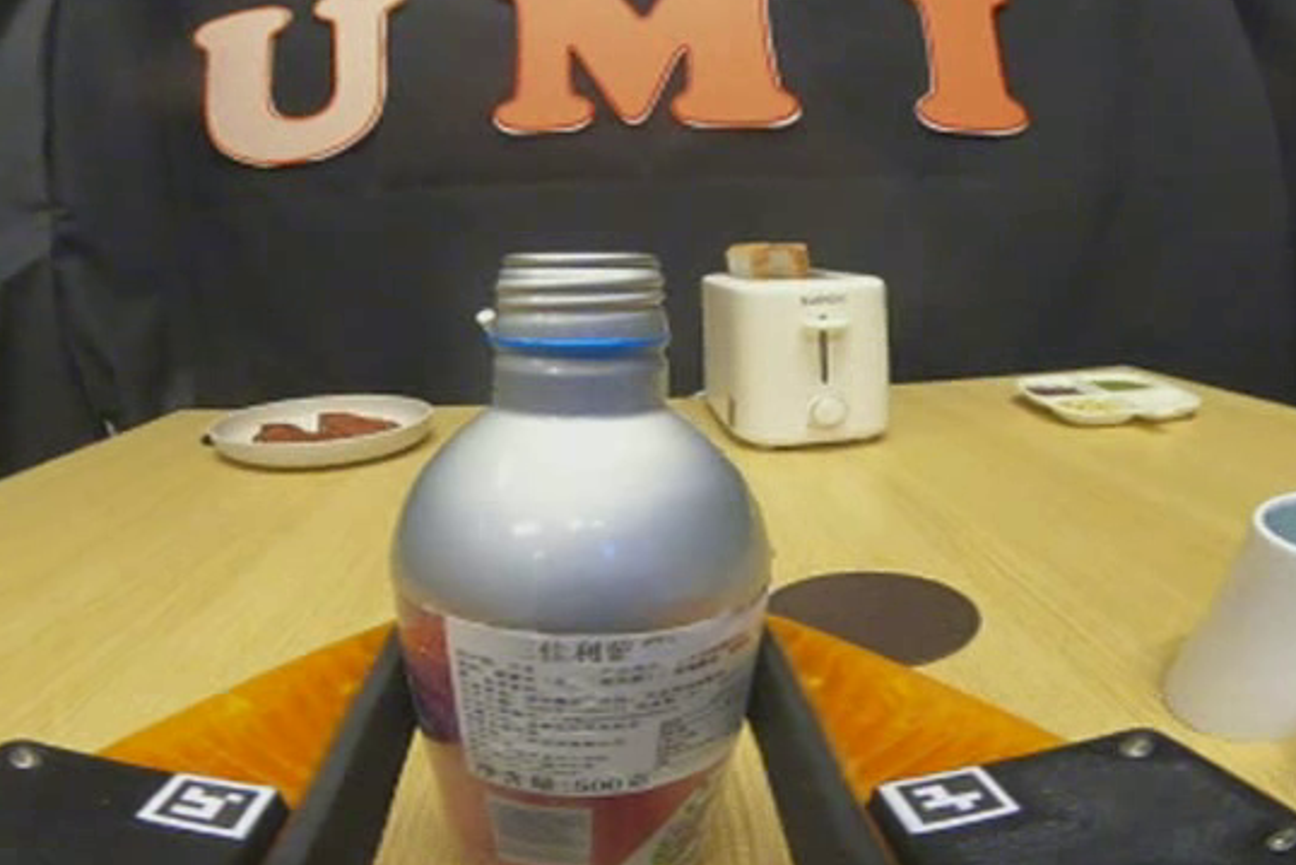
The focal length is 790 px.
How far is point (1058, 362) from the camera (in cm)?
98.8
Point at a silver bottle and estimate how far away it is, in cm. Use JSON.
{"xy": [579, 545], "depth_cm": 10.9}
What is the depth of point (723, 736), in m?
0.124
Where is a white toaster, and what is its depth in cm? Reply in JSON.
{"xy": [796, 357], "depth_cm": 63.4}
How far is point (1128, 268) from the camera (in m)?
0.936
